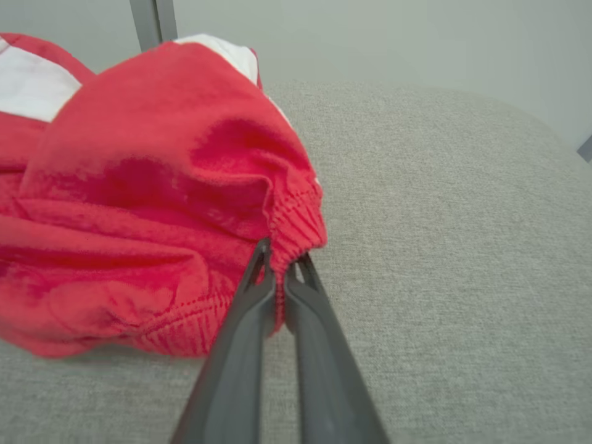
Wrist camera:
### The spot at pixel <557, 354> is how far from the camera?
a: 153 mm
b: 85 mm
c: 47 mm
a: 153 mm

### Judging by depth only, is the spot at pixel <306, 228> nearer to the viewer than the spot at pixel <531, 18>?
a: No
b: Yes
b: Yes

### I need the actual distance from the spot at pixel <71, 21> to the spot at pixel <531, 18>, not the on-screen one.
a: 1187 mm
b: 583 mm
c: 832 mm
c: 832 mm

### Give the depth of the spot at pixel <175, 106> relative to the camera.
a: 116 mm
b: 12 mm
c: 54 mm
d: 25 mm
a: 116 mm

### How far away from the viewer does the spot at pixel <104, 237> sit?
a: 53 mm
b: 551 mm
c: 116 mm
d: 253 mm
c: 116 mm

### What's the front-to-back distance from the spot at pixel <456, 248> to the spot at pixel <71, 21>, relative to the camera?
a: 325 mm
b: 659 mm
a: 325 mm

